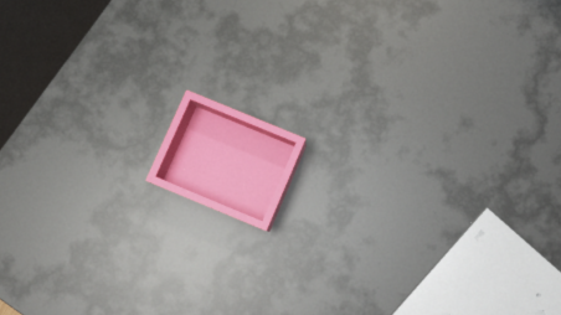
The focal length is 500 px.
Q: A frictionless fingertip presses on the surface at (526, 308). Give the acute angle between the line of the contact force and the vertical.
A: 0°
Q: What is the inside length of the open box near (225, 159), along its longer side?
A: 11 centimetres
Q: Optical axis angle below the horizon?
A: 78°
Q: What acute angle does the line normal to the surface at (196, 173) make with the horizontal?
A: 90°
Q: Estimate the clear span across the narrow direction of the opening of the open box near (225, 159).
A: 8 centimetres
